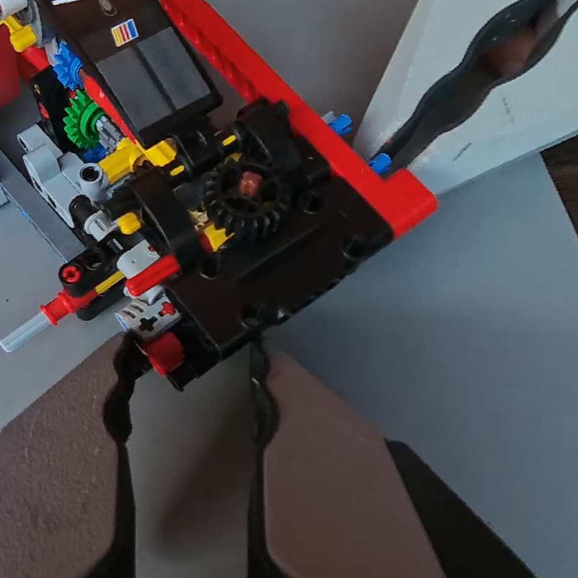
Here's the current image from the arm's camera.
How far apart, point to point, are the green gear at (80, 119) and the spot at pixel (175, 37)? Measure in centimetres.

4.7 cm

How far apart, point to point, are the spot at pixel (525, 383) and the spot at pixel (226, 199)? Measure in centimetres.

12.0 cm

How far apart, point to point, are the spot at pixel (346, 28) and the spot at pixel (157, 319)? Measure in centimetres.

16.7 cm

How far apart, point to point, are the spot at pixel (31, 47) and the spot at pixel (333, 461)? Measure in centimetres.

14.8 cm

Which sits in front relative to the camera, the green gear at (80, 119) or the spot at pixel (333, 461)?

the spot at pixel (333, 461)

